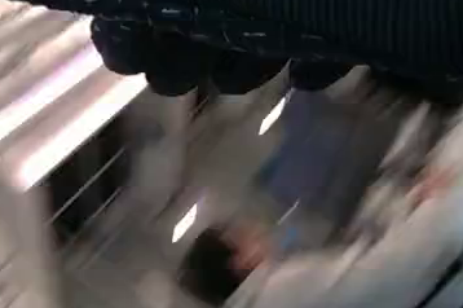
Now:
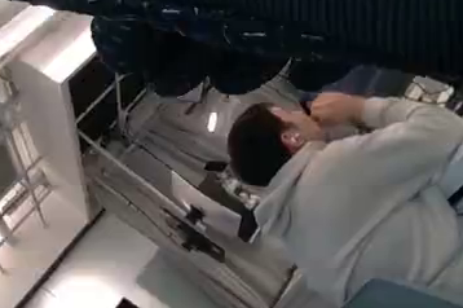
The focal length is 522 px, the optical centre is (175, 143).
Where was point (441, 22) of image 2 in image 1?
on the gripper
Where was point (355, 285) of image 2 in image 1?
out of view
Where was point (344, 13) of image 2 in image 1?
on the gripper
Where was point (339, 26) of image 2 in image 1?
on the gripper
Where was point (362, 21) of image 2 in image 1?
on the gripper
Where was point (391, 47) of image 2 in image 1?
on the gripper
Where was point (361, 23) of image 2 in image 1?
on the gripper
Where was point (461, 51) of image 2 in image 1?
on the gripper
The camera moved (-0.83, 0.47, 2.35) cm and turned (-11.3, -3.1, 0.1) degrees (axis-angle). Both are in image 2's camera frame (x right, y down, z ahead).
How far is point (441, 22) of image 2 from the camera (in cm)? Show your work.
In image 1: it moves with the camera, so can't triangulate
Estimated depth ≈ 6.0 cm
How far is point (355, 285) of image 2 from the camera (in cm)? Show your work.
In image 1: out of view, so can't triangulate
Estimated depth ≈ 102.5 cm
